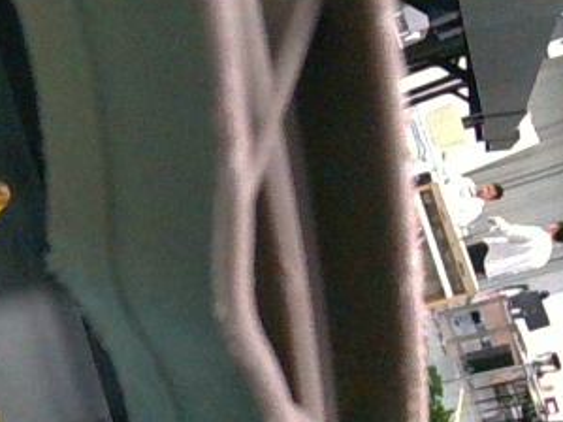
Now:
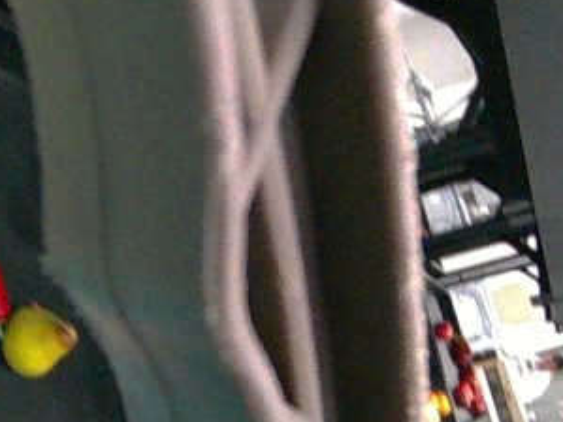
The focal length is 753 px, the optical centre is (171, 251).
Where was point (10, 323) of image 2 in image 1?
out of view
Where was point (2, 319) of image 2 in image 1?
out of view
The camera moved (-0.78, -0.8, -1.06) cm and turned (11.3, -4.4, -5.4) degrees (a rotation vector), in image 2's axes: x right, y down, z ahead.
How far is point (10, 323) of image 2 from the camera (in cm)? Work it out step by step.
Match in image 1: out of view, so can't triangulate
Depth by eye ~ 77.1 cm
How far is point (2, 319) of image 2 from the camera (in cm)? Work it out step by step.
Match in image 1: out of view, so can't triangulate
Depth by eye ~ 75.4 cm
